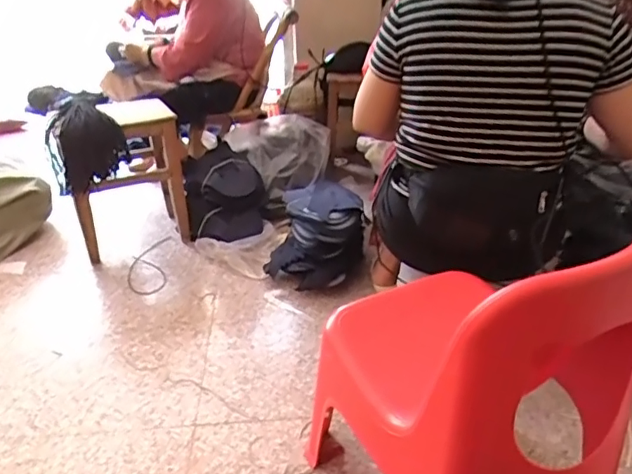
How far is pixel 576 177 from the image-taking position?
1.02 m

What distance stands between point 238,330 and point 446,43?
0.82 meters

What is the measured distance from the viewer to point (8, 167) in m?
1.84

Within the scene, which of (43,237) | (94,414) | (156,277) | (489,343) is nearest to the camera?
(489,343)

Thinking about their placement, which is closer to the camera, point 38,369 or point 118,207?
point 38,369

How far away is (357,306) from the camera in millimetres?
885

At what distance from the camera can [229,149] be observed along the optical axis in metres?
1.96

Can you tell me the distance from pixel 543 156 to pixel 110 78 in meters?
1.75

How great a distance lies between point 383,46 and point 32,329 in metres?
1.09

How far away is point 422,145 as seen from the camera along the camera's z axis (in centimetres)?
103.0

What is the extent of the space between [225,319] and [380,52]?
75.5cm

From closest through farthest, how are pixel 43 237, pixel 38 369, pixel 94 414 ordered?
1. pixel 94 414
2. pixel 38 369
3. pixel 43 237

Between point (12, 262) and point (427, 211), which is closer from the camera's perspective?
point (427, 211)

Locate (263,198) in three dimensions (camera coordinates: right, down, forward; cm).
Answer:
(-17.2, -12.8, 177.1)

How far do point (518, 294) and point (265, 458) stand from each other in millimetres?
680

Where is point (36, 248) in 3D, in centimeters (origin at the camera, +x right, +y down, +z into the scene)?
(-92.2, 3.8, 177.7)

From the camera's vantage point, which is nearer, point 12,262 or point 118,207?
point 12,262

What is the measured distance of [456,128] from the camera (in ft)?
3.27

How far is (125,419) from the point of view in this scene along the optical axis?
1105 millimetres

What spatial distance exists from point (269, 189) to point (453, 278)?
108.9cm

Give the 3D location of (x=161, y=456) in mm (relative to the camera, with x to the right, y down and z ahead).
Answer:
(-295, 418, 1025)

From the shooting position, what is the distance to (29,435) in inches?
42.38

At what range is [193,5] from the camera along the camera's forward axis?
189.3cm
